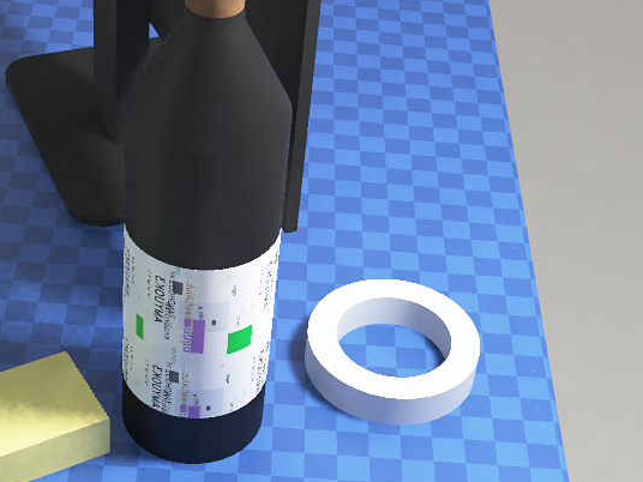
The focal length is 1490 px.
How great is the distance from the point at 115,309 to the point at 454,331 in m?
0.23

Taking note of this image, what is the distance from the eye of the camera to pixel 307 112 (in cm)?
84.8

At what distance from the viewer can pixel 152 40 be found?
1.24 m

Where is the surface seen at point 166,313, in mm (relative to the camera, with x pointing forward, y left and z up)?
(825, 86, -40)

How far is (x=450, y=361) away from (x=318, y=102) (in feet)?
1.08

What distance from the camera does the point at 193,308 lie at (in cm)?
81.8

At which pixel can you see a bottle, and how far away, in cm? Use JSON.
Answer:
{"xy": [202, 227], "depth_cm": 78.2}

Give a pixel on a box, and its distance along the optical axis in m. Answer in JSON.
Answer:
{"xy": [31, 421], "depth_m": 0.872}

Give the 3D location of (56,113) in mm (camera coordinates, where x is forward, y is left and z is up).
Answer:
(1148, 204, 99)

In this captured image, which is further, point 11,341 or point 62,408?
point 11,341

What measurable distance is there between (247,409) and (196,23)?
26.0 cm

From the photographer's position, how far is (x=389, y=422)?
93.8 cm

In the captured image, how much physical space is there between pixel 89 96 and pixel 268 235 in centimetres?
40.6

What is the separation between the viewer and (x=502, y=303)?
40.91 inches

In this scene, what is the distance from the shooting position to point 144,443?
0.90 m

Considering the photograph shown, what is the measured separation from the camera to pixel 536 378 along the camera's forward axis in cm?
98.5

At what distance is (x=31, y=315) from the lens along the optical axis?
986 mm
